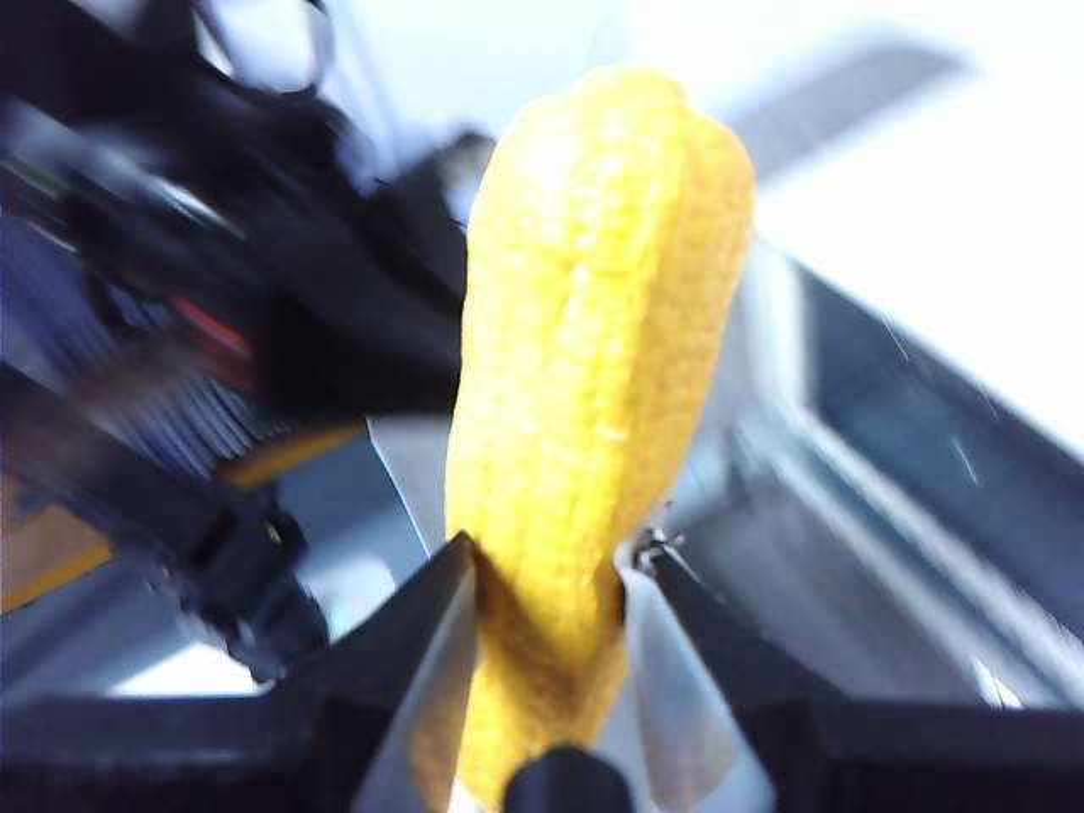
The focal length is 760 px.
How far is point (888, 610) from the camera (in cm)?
48.2
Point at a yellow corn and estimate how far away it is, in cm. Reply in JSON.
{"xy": [593, 339], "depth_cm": 10.2}
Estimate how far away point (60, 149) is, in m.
0.27
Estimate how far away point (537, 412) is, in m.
0.11
